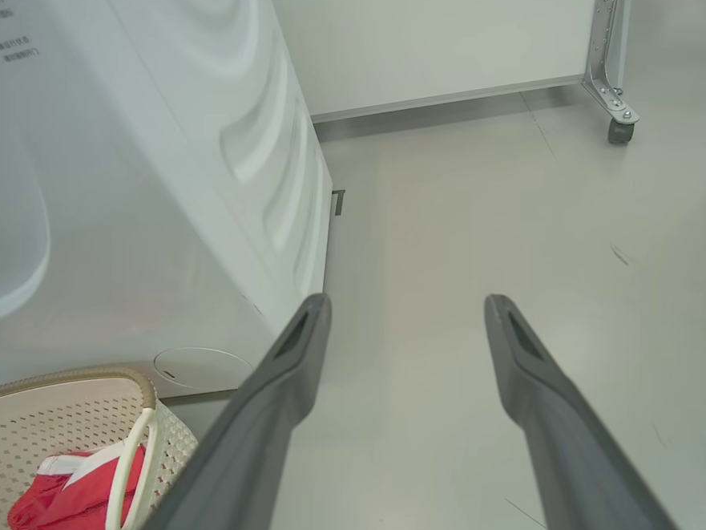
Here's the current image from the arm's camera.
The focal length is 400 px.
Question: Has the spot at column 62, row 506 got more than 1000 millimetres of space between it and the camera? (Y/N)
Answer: N

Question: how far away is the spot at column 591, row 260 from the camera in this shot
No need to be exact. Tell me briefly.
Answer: Estimated at 542 millimetres.

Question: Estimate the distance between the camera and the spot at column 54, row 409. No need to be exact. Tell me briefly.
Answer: Looks like 454 millimetres.

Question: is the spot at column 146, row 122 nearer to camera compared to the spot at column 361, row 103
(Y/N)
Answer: Y

